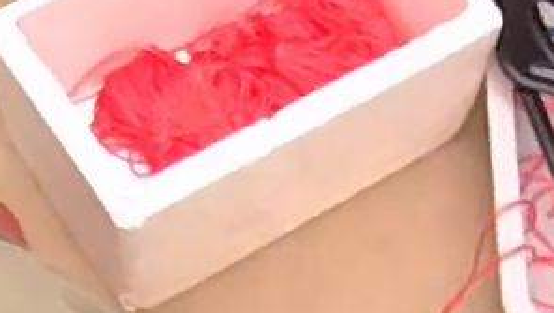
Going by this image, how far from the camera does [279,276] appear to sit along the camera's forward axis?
90.4 centimetres

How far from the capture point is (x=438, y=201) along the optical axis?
933mm

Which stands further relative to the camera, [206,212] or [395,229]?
[395,229]

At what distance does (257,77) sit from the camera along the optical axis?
0.935 metres

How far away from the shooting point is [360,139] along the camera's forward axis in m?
0.904

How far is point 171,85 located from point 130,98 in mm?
36

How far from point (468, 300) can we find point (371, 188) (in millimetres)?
129

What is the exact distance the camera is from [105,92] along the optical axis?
3.072 feet

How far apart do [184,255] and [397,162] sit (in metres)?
0.205

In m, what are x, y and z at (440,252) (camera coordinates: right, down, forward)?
(0.125, 0.073, 0.912)

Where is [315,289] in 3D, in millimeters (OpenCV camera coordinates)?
(29, 102, 898)

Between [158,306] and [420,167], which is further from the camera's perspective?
[420,167]

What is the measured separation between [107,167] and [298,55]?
21.1cm

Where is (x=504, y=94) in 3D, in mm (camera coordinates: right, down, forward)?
(173, -48, 908)

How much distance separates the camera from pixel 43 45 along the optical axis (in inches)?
34.41

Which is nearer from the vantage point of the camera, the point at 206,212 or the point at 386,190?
the point at 206,212

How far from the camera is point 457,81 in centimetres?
93.7

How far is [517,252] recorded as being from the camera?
0.828 m

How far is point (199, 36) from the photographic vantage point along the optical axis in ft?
3.233

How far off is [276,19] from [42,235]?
0.266 metres

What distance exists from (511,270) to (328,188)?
0.542ft
